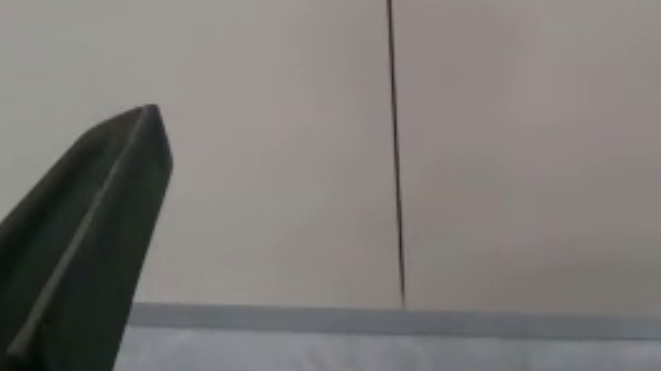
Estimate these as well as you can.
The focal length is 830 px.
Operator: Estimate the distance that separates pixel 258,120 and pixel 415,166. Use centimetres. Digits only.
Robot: 12.4
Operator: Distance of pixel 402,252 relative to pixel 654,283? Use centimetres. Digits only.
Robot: 22.2
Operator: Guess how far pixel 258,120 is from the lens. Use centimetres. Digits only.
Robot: 62.2
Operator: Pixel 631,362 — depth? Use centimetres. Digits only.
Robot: 81.4
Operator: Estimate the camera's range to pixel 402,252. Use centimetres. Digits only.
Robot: 71.0
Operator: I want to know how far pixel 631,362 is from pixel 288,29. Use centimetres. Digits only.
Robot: 50.2
